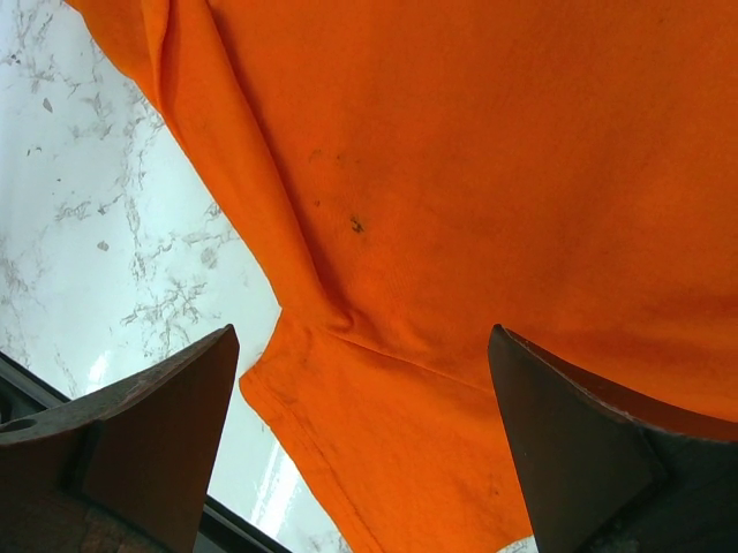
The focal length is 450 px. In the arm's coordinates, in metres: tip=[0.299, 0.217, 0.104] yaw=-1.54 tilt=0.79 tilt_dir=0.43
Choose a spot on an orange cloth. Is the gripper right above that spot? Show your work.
Orange cloth: pixel (436, 172)
Spot straight below the gripper: (426, 293)
Offset right in the picture ~ 0.004 m
Offset up in the picture ~ 0.061 m
Picture right, in the arm's axes = (cos(yaw), sin(yaw)) = (cos(-1.54), sin(-1.54)) = (0.031, -1.000)
Picture up, in the arm's axes = (-sin(yaw), cos(yaw)) = (1.000, 0.031)
Move = offset right * picture right + offset up * picture up = 0.004 * (0.031, -1.000) + 0.061 * (1.000, 0.031) = (0.061, -0.002) m
New position = tip + move = (0.299, 0.217) + (0.061, -0.002) = (0.360, 0.215) m
Distance to move = sqrt(0.061**2 + (-0.002)**2) = 0.061 m
Lined up (within 0.02 m)? 0.061 >= 0.02, so no
